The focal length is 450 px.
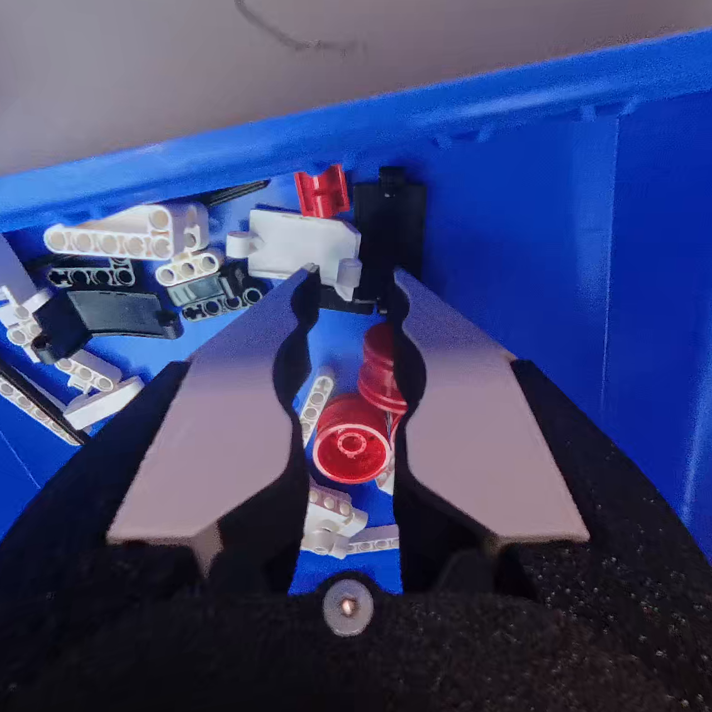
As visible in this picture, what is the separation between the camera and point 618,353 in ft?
0.547

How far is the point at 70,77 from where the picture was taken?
0.440 ft

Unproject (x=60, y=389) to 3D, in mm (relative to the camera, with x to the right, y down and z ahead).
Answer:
(-124, 13, 193)

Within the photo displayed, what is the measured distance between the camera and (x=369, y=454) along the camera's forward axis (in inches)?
7.38

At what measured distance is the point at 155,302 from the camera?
0.161m

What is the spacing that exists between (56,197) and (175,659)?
54 mm

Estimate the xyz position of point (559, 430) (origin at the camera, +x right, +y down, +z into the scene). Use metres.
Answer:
(0.036, 0.013, 0.081)

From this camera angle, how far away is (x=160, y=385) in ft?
0.296

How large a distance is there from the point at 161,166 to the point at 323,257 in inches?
4.08

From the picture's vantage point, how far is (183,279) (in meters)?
0.156

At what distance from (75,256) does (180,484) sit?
126mm

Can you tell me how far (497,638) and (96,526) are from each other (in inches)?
2.16

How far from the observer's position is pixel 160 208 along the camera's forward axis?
4.84 inches

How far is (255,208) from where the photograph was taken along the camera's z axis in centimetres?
14.7

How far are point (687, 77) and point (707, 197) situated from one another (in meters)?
0.078

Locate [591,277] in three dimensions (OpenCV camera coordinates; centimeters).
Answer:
(8.6, -3.0, 16.0)

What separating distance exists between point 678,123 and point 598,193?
0.035 meters

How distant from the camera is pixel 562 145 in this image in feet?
0.451
